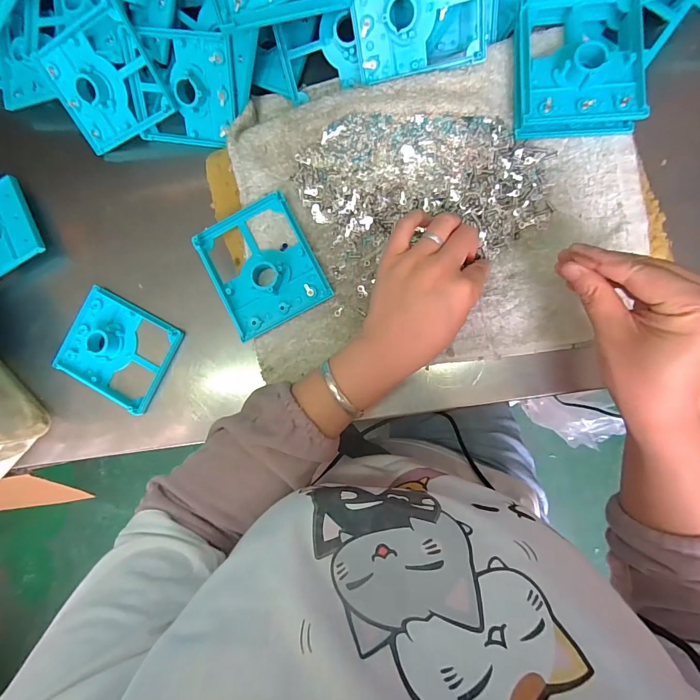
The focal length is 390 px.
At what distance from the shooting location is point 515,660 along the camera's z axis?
0.594ft

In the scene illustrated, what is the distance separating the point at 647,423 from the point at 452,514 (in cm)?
14.0

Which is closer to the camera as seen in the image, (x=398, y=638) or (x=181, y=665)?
(x=181, y=665)

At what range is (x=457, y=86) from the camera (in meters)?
0.354

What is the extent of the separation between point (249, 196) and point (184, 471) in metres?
0.257

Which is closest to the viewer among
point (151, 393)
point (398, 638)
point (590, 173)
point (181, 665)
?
point (181, 665)

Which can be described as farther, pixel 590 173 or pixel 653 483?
pixel 590 173

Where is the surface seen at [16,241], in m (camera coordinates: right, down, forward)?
(-0.361, -0.117, 0.417)

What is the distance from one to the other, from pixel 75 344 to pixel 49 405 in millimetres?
76

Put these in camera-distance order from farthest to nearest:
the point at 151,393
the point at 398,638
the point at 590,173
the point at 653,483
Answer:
the point at 151,393 > the point at 590,173 > the point at 653,483 > the point at 398,638

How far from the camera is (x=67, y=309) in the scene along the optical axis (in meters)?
0.438

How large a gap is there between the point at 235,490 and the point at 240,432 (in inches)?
1.66

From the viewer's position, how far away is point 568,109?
32.2 cm

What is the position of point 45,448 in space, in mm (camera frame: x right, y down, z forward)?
(-343, 111, 434)

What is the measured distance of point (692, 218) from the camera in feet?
1.244

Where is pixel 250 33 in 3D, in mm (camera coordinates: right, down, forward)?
(-90, -289, 352)

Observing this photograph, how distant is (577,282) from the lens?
10.31 inches

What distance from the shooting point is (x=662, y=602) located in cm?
27.2

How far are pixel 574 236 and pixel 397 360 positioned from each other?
0.203m

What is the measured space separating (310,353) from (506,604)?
0.236 metres

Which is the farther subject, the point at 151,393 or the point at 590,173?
the point at 151,393

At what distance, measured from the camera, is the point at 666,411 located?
241 mm

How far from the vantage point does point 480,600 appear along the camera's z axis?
20.1cm
